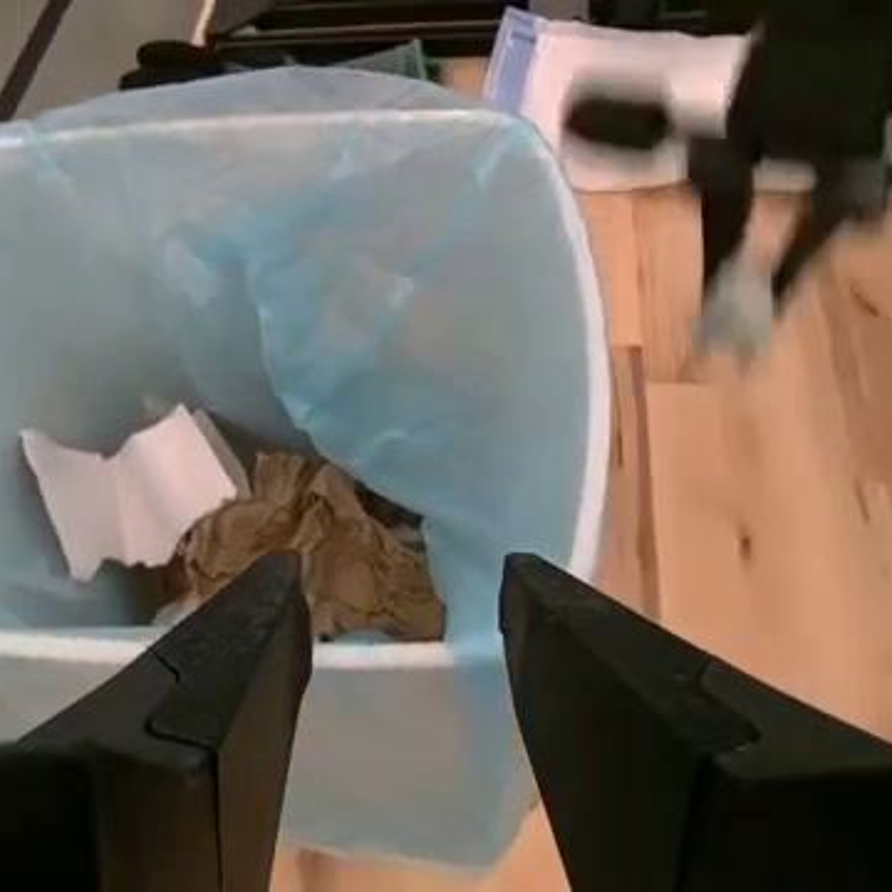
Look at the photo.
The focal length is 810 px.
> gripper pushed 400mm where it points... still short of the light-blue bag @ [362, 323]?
No
